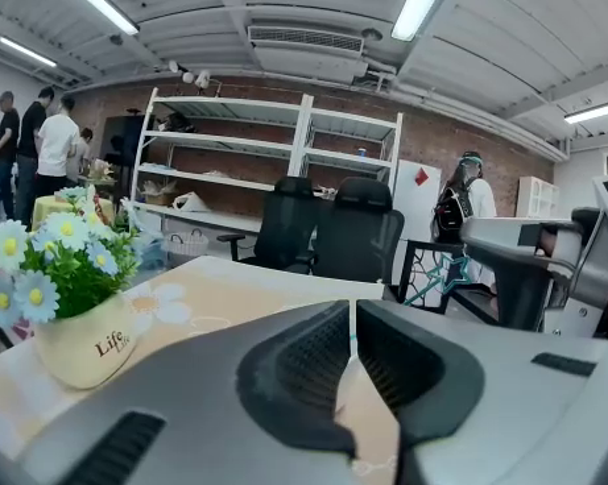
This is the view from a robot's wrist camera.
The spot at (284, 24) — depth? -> 1.45 metres
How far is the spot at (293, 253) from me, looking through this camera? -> 1.56 metres
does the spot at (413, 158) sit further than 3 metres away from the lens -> no
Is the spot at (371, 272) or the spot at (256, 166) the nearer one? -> the spot at (371, 272)
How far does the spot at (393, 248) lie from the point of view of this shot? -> 1.08 metres
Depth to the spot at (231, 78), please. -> 2.26 metres
